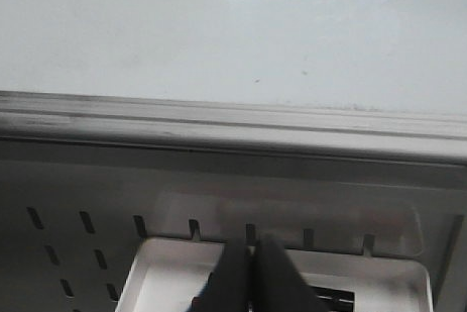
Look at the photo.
Left or right of the gripper: the whiteboard near column 130, row 17?
Left
How far must the arm move sideways so the gripper is aligned with the white tray near column 423, row 291?
0.111 meters right
Along the line the hand is pointing, how far ahead of the fingertips does the white tray near column 423, row 291 lie?
0.170 meters
Give the vertical distance between the gripper's pointing direction and the whiteboard near column 130, row 17 in the hand-mounted camera view.
0.041 meters up
From the fingertips, how far forward (along the gripper axis) is the whiteboard near column 130, row 17?
0.152 meters
In the end effector's frame, what's the up/down move from the current aim to the white tray near column 423, row 291?
0.137 meters down
